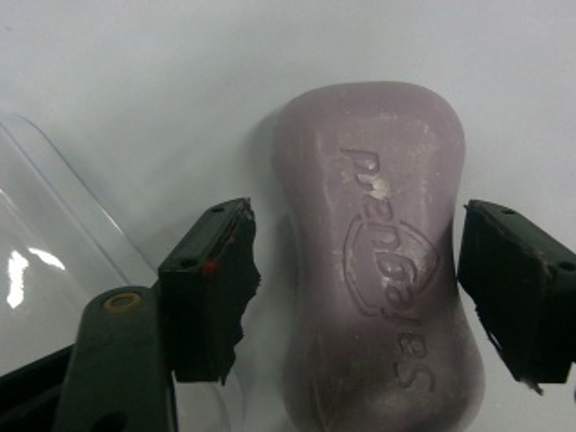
Looking at this photo, what's the depth of the soap bar @ (378, 261) (mm)? Looking through the camera, the soap bar @ (378, 261) is about 88 mm away.
how far away is the surface at (472, 195) from the camera in this shot
(in mm) The camera depth at the surface at (472, 195) is 119 mm.
Are the camera and the surface at (276, 101) less than 200 mm apart? Yes
Range to the surface at (9, 233) (mm)? The camera depth at the surface at (9, 233) is 126 mm.
Is the surface at (218, 321) set back farther from the camera than the surface at (411, 62)? No
How far into the scene is the surface at (314, 63), counting from the camera (mm)? Measured from the camera, the surface at (314, 63) is 125 mm away.
Distance of the surface at (218, 321) relative to the soap bar @ (378, 261) (mm)? The soap bar @ (378, 261) and the surface at (218, 321) are 37 mm apart.
Next, the distance between the surface at (314, 63) and the surface at (411, 62). (in mm) The straight-line distance between the surface at (314, 63) and the surface at (411, 62) is 31 mm.
